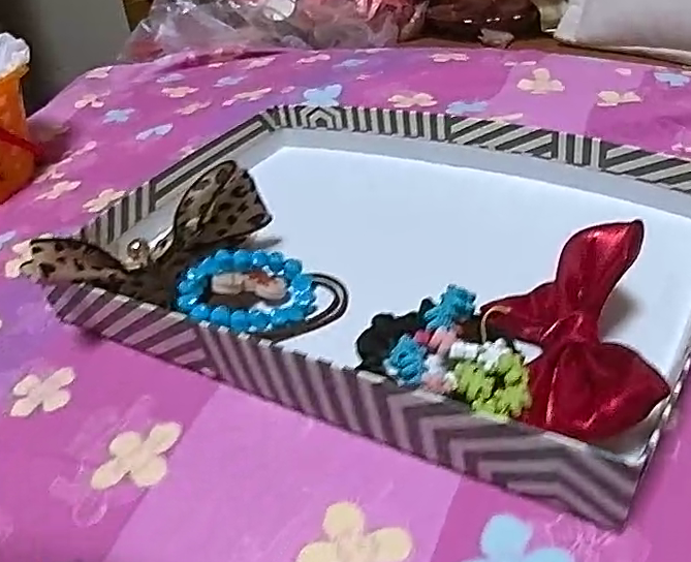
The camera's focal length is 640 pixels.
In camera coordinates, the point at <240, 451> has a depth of 0.244 m.
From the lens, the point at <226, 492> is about 0.228 m away.
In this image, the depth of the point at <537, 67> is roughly 0.593 m.
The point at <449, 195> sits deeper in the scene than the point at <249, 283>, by 0.069 m.
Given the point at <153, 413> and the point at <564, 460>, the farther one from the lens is the point at <153, 413>.
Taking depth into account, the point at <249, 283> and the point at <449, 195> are 0.140 m apart.
